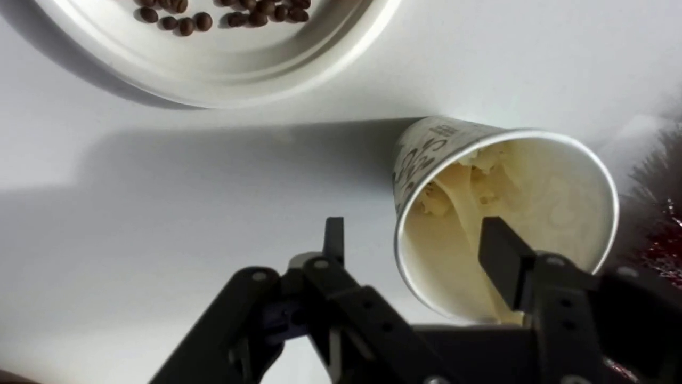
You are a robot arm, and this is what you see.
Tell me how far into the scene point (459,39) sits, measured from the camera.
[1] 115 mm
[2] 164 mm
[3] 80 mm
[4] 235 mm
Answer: [4]
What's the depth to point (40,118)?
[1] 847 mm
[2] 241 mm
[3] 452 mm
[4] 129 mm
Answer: [2]
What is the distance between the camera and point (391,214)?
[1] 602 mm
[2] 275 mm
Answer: [2]
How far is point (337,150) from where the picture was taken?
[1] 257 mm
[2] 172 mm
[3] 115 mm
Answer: [1]
